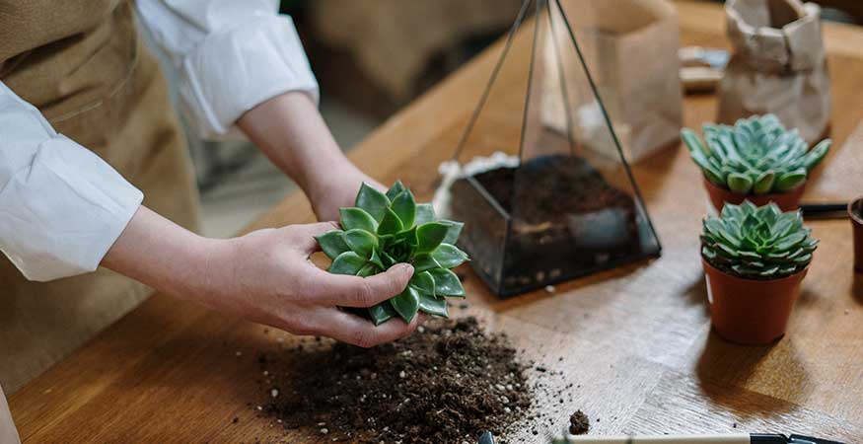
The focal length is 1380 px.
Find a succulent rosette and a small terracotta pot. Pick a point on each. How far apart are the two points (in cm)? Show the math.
Succulent rosette: at (395, 245), depth ≈ 92.4 cm
Small terracotta pot: at (751, 305), depth ≈ 95.0 cm
Offset in the image plane ≈ 24.7 cm
Depth offset = 95.0 − 92.4 = 2.6 cm
Total distance = √(offset in the image plane² + depth offset²) = √(24.7² + 2.6²) = 24.8 cm
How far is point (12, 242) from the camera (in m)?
0.900
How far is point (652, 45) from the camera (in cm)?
117.6
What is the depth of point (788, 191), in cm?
102.1
